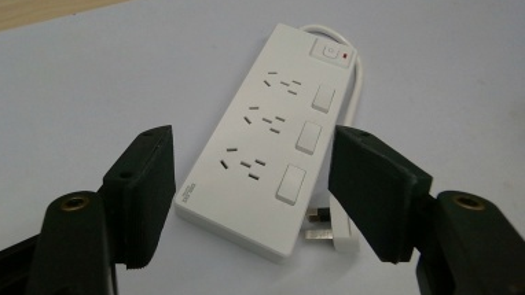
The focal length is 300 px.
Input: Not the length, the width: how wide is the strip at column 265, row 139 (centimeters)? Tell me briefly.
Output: It's about 8.5 centimeters across.
